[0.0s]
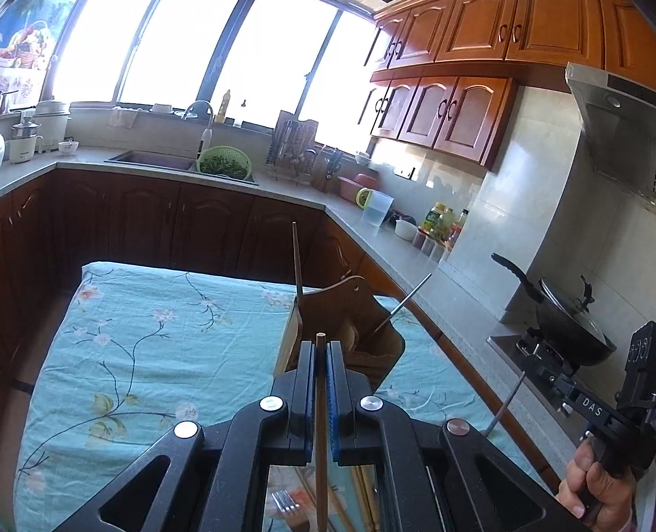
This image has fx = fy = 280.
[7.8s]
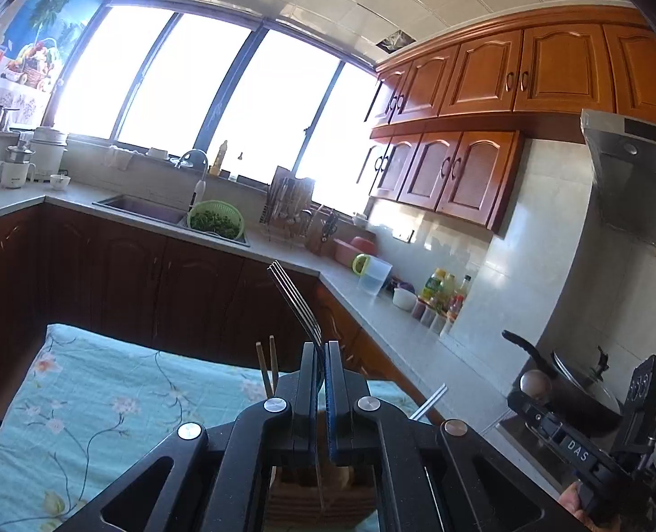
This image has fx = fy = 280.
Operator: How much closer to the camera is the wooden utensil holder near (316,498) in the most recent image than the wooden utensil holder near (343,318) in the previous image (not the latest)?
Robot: 5.3 in
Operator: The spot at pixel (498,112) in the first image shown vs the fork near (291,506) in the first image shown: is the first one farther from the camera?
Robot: yes
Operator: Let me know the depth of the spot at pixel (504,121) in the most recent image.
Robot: 33.9 in
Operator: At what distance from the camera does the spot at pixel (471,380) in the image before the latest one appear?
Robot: 21.8 in
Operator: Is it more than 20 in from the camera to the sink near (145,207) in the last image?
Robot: yes
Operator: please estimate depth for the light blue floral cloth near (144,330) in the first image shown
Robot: 14.9 in
